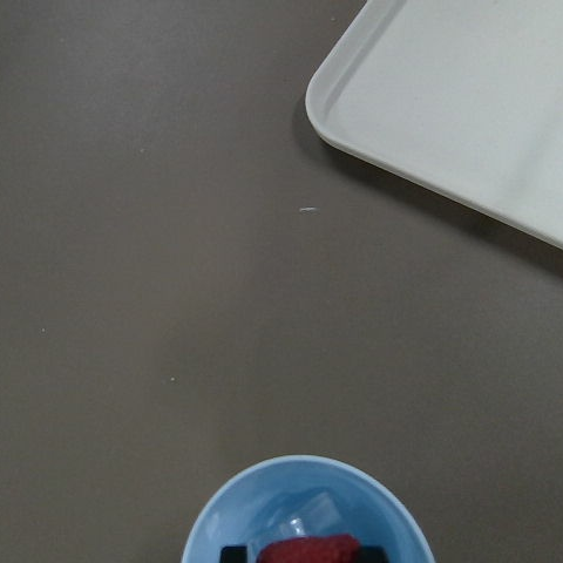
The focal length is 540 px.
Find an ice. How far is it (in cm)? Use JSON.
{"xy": [303, 515], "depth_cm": 20.5}
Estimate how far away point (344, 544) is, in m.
0.16
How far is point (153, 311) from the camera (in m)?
0.29
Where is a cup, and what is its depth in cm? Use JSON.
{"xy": [232, 508], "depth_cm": 18.4}
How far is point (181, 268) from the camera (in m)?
0.30
